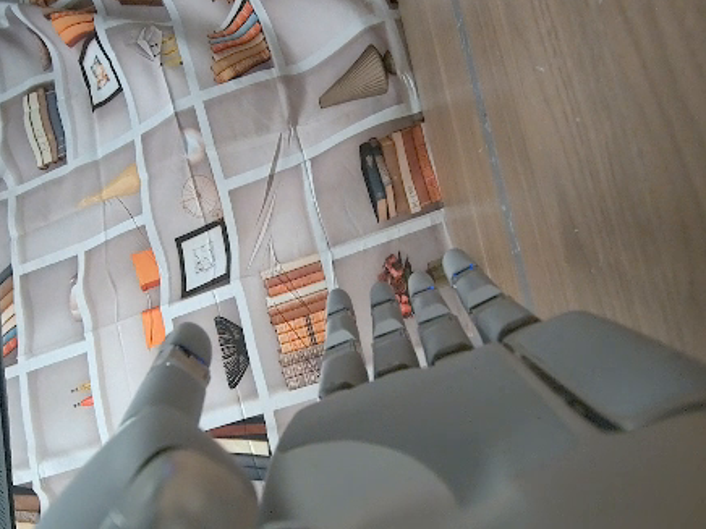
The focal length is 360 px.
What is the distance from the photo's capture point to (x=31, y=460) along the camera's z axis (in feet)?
1.978

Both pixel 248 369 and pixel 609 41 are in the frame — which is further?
pixel 248 369

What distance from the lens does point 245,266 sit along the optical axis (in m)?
0.594

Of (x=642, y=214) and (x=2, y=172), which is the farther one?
(x=2, y=172)

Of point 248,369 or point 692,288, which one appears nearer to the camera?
point 692,288

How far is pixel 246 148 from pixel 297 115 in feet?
0.331

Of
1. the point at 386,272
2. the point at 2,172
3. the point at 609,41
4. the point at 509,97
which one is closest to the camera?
the point at 609,41

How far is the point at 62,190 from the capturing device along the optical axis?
0.679 metres

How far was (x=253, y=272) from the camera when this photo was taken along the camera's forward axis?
59.0 centimetres

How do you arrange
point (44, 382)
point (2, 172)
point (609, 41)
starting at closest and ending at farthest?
point (609, 41), point (44, 382), point (2, 172)

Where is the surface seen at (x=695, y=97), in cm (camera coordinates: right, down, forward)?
(10.4, -4.6, 11.7)

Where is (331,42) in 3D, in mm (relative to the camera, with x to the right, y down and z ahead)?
(-39, -347, 627)

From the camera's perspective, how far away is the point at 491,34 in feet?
0.856

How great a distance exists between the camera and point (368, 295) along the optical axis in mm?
568

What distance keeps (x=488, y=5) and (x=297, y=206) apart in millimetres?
398

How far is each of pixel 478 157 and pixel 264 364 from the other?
0.421 m

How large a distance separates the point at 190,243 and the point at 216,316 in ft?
0.434

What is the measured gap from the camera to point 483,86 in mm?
296

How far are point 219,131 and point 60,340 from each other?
1.493 feet

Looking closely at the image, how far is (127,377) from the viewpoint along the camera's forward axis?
1.973 ft

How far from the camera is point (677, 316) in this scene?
141 mm

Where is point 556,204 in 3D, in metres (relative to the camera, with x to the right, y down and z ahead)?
(0.117, -0.032, 0.217)

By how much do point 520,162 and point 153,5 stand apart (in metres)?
0.796
